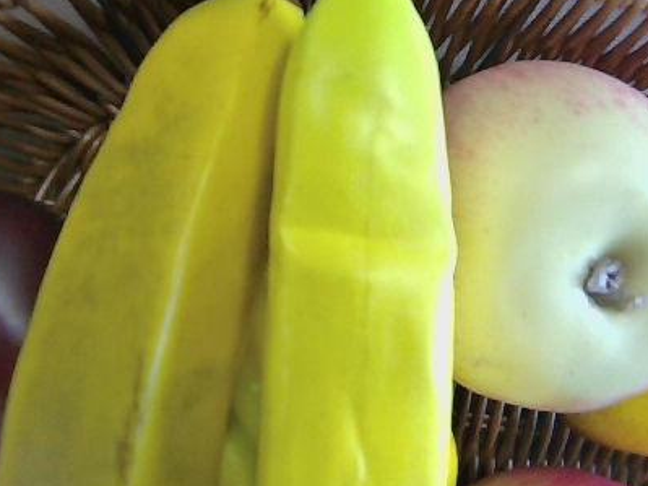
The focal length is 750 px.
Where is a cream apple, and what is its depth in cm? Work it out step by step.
Position in the image: (591, 220)
Edges: (582, 65), (595, 409)
Apparent span = sqrt((595 - 582)^2 + (409 - 65)^2) = 344 px
True span ≈ 7.5 cm
Distance from the camera = focal length * true span / apparent span = 750 * 7.5 / 344 = 16.4 cm
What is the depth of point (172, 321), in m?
0.13
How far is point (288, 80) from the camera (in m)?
0.14
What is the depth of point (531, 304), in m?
0.15
